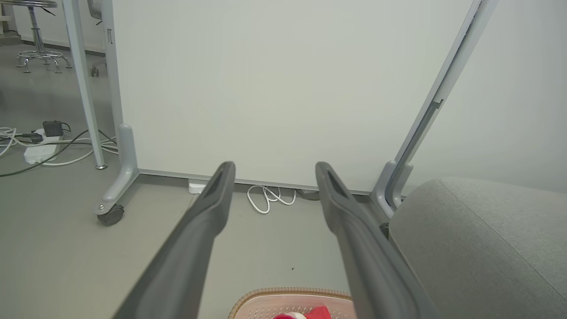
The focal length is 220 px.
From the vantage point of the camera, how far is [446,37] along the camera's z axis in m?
0.630

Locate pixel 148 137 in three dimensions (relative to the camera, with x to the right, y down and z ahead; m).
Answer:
(-0.433, -0.048, 0.691)

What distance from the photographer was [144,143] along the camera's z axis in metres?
0.699

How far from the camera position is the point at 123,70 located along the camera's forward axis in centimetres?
58.6

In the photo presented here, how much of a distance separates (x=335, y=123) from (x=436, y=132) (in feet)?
1.300

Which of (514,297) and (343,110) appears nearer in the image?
(514,297)

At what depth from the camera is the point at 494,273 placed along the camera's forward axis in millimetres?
371

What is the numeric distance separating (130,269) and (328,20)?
82.5cm

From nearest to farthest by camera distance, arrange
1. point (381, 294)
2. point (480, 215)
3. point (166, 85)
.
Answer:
point (381, 294)
point (480, 215)
point (166, 85)

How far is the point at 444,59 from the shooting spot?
663 mm

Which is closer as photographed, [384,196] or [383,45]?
[383,45]

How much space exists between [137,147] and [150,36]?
350 millimetres

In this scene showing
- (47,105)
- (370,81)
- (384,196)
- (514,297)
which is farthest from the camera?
(47,105)

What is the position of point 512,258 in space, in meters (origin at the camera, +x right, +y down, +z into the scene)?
(0.411, 0.189, 0.362)

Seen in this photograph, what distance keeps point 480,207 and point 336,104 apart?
17.70 inches

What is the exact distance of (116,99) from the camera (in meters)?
0.620

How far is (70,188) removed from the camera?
70.1 centimetres

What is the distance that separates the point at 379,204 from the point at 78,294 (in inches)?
37.21

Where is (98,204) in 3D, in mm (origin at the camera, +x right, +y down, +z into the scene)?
(-525, 147, 598)

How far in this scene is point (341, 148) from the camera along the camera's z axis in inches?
30.92

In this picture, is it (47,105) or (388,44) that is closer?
(388,44)

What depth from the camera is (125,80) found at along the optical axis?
60.0cm

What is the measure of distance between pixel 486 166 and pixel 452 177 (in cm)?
51.3
